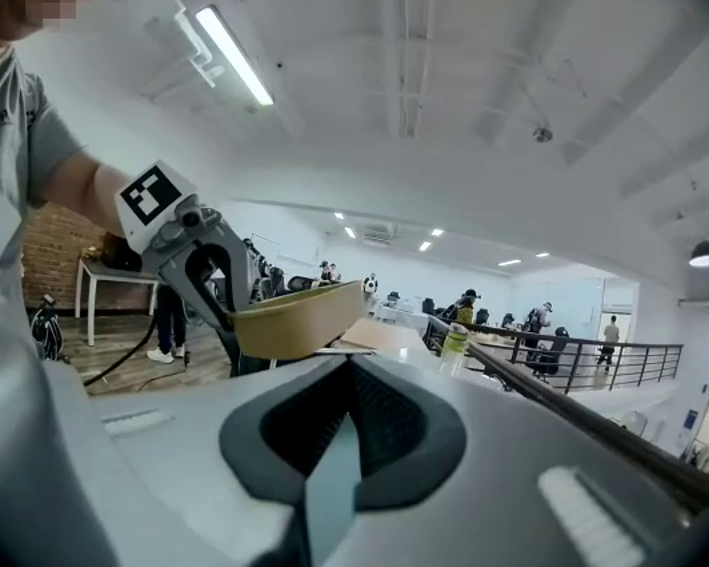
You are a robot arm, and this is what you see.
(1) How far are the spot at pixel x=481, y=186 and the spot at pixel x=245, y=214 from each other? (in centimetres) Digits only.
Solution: 408
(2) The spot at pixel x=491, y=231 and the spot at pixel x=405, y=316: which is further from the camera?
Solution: spot at pixel x=405, y=316
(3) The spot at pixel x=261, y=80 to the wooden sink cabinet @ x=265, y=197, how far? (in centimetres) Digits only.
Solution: Not in this picture.
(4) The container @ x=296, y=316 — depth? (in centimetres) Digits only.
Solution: 16
